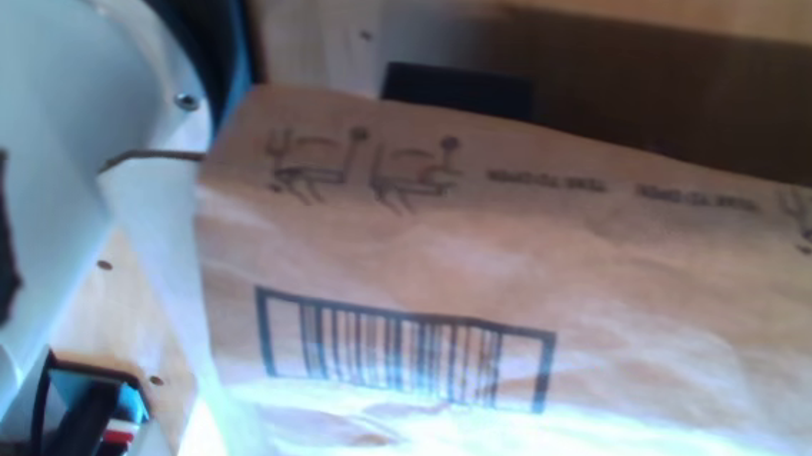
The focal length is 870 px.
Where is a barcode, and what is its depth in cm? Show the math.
Location: (452, 359)
Opposite edges: (259, 331), (549, 373)
Size in the image = √((549 − 259)² + (373 − 331)²) = 293 px
Real size ≈ 7.4 cm
Distance = focal length × real size ÷ size in the image = 870 × 7.4 ÷ 293 = 22.0 cm
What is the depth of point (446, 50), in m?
0.286
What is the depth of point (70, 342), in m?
0.459
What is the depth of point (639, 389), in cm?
21.5
